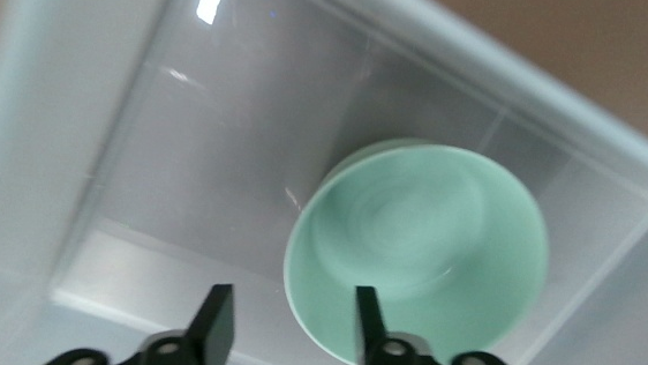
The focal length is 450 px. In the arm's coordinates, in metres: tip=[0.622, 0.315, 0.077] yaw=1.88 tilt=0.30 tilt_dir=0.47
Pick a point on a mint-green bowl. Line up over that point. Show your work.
Mint-green bowl: at (422, 251)
Spot straight below the gripper: (294, 230)
Offset right in the image ≈ 0.070 m
Offset up in the image ≈ -0.033 m
Image right, in the arm's axes = (cos(yaw), sin(yaw)) = (cos(1.88), sin(1.88)) = (-0.304, 0.953)
Image up, in the arm's axes = (-sin(yaw), cos(yaw)) = (-0.953, -0.304)
Move = offset right × image right + offset up × image up = 0.070 × (-0.304, 0.953) + (-0.033) × (-0.953, -0.304) = (0.010, 0.077) m
Goal = tip + move = (0.622, 0.315) + (0.010, 0.077) = (0.632, 0.392) m
Distance to move = √(0.010² + 0.077²) = 0.078 m
Lined up before moving (within 0.02 m)? 0.078 ≥ 0.02, so no
